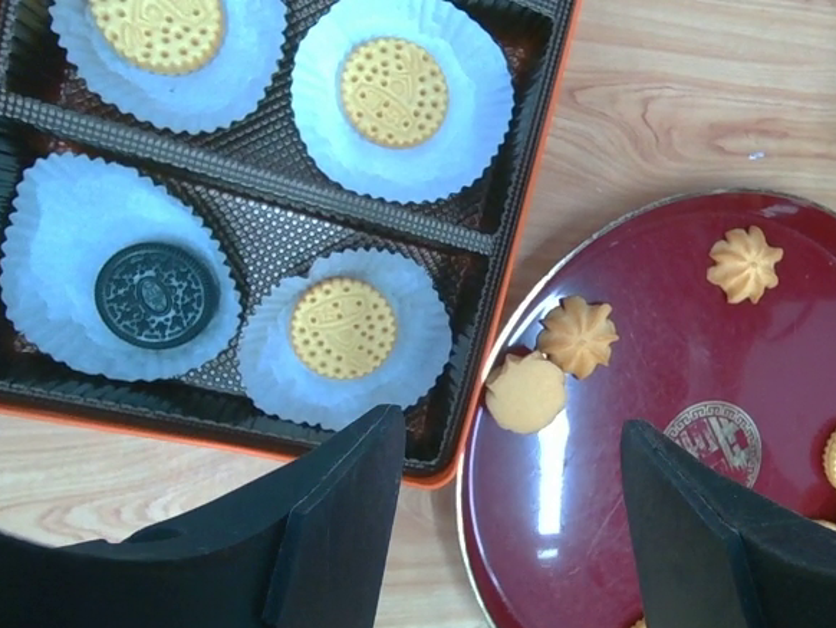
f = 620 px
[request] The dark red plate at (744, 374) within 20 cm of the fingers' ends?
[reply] No
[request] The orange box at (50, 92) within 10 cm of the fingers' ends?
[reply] No
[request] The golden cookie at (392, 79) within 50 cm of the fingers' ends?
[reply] Yes
